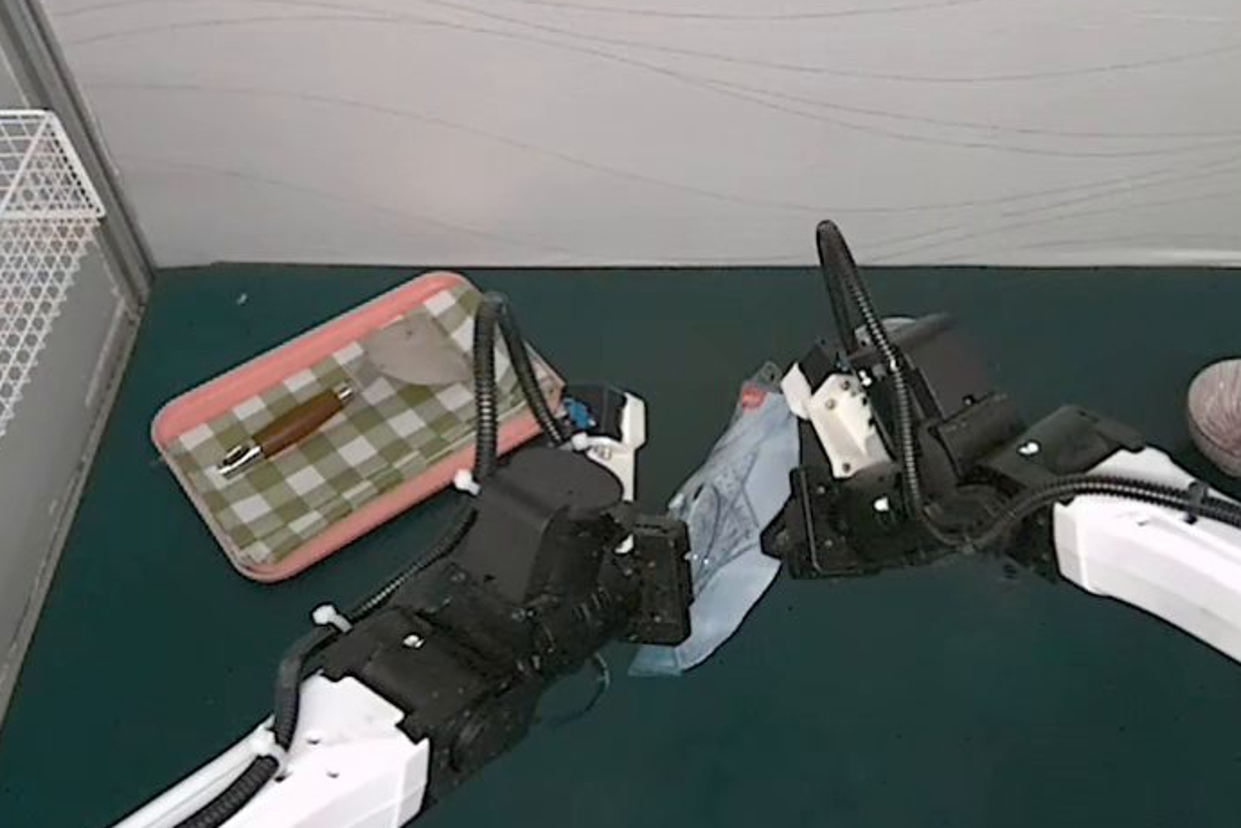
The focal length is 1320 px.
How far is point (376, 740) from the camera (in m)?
0.552
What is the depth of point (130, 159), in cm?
115.8
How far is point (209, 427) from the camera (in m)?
1.105
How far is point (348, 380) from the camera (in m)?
1.122
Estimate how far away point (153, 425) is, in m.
1.112
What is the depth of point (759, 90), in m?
1.143
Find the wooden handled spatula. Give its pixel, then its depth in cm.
(412, 346), 115.7 cm
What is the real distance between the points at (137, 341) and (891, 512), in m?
0.766
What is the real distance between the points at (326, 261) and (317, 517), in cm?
29.5
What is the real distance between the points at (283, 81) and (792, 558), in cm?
58.7
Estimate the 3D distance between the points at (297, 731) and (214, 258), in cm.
83.6
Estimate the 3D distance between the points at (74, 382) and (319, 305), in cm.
22.4
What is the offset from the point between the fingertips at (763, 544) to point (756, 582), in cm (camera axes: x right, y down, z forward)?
-0.5, 2.4, -1.1
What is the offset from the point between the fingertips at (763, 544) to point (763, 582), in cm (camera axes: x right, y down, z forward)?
-0.1, 2.2, -2.4
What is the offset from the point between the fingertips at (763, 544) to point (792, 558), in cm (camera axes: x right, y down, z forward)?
1.4, -0.2, -9.5
